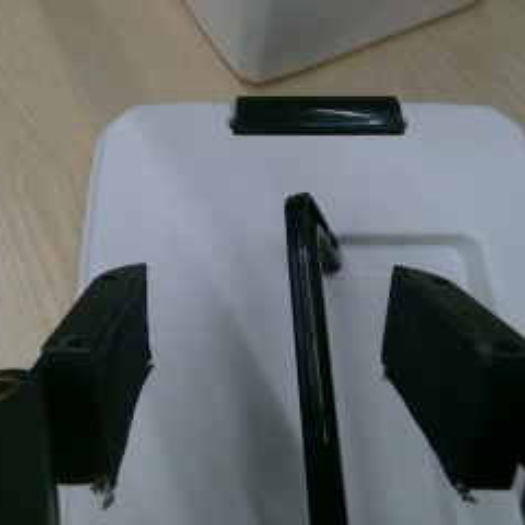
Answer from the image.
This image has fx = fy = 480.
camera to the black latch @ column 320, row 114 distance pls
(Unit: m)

That's 0.192 m.

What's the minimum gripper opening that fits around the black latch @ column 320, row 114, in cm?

Best guess: 1.6 cm.

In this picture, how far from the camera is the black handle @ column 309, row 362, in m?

Around 0.124 m.

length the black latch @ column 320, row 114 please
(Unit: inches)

Probably 2.7 in.

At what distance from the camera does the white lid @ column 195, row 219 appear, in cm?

Looks like 17.8 cm.

